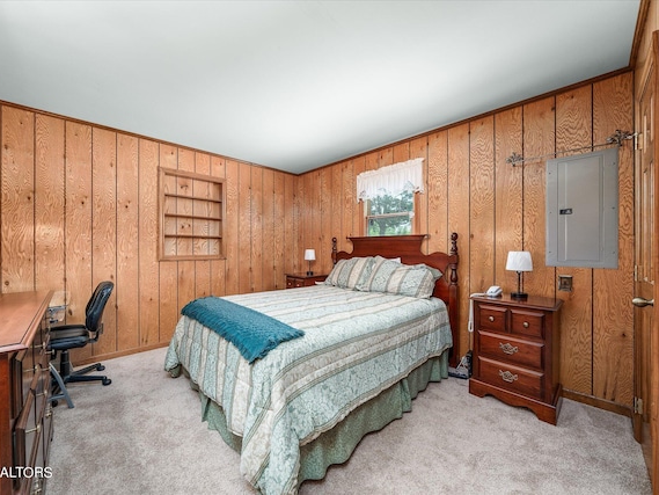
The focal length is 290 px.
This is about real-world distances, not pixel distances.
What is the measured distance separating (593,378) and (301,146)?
3648 mm

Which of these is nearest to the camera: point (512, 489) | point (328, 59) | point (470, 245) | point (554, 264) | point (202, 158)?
point (512, 489)

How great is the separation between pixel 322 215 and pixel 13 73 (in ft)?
11.6

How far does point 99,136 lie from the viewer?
3.14 meters

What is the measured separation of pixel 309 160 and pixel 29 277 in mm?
3482

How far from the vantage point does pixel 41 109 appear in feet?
9.06

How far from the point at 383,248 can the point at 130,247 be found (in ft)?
10.1

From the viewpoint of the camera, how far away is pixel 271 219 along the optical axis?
15.6 feet

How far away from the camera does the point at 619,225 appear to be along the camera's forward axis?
2.34 m

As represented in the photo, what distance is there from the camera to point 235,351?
1750 mm

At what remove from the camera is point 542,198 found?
2.67m

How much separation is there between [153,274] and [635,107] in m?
4.77

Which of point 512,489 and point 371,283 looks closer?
point 512,489

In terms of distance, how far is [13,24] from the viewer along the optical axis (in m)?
1.67

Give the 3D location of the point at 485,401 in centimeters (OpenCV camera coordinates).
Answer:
(125, 124, 243)

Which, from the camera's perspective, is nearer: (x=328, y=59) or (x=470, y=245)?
(x=328, y=59)

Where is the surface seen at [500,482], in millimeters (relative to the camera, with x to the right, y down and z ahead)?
(896, 1236, 1590)

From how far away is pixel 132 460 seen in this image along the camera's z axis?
1.68m

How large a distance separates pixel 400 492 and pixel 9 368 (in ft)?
5.65

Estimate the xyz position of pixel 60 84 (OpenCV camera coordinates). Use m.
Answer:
(-2.19, -1.33, 2.30)

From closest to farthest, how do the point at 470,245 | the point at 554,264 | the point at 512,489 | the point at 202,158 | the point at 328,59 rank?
1. the point at 512,489
2. the point at 328,59
3. the point at 554,264
4. the point at 470,245
5. the point at 202,158

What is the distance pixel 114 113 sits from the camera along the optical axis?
9.25ft

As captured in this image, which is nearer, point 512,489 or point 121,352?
point 512,489
